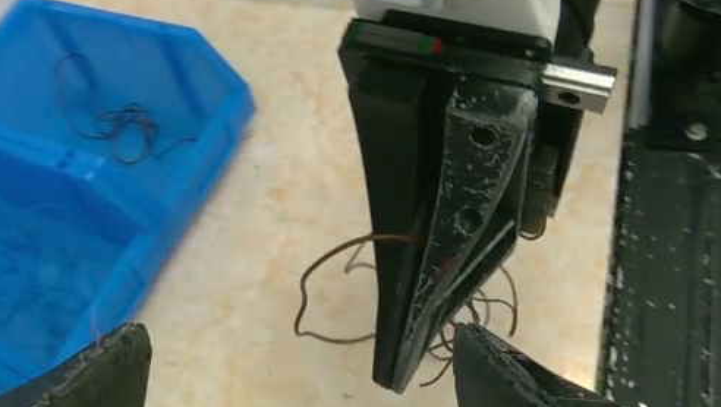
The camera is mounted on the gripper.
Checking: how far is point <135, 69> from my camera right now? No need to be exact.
Around 59 centimetres.
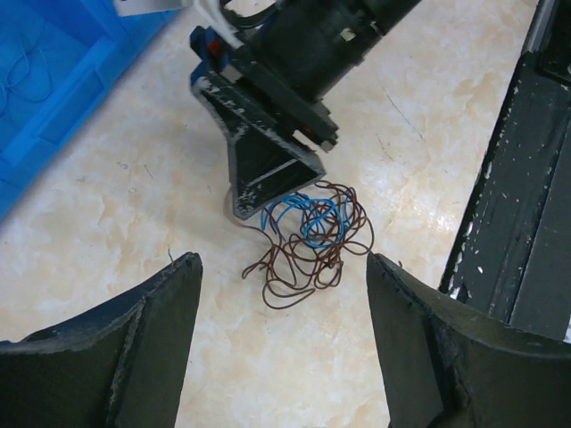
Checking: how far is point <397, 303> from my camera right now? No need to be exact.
Around 11 centimetres.
